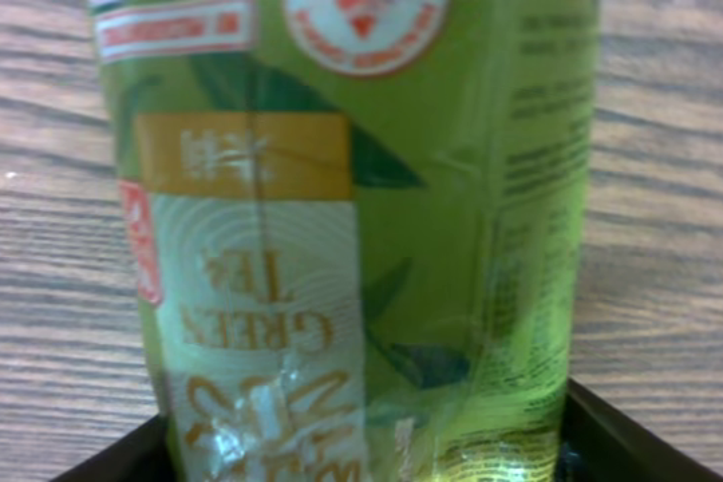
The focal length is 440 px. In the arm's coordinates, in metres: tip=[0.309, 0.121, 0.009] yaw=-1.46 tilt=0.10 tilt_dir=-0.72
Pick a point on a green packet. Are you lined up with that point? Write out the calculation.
Green packet: at (351, 133)
Spot straight below the gripper: (385, 351)
Error right in the picture ≈ -0.007 m
Error up in the picture ≈ 0.059 m
Picture right, in the arm's axes = (cos(yaw), sin(yaw)) = (cos(-1.46), sin(-1.46)) = (0.111, -0.994)
Picture up, in the arm's axes = (-sin(yaw), cos(yaw)) = (0.994, 0.111)
Move = error right × picture right + error up × picture up = -0.007 × (0.111, -0.994) + 0.059 × (0.994, 0.111) = (0.058, 0.014) m
Goal = tip + move = (0.309, 0.121) + (0.058, 0.014) = (0.367, 0.135) m
Distance to move = √(0.058² + 0.014²) = 0.060 m
Lined up (within 0.02 m)? 0.060 ≥ 0.02, so no
